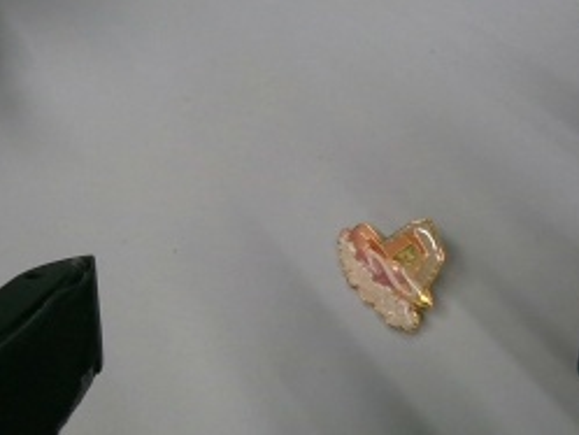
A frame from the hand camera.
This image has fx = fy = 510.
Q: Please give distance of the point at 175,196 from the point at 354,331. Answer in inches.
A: 4in or so.
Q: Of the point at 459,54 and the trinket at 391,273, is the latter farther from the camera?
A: no
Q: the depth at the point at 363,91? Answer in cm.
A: The point at 363,91 sits about 20cm away.
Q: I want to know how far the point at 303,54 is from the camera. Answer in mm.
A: The depth is 218mm.
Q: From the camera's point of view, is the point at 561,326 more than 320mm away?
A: no
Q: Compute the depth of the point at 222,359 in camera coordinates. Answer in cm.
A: Estimated at 16cm.
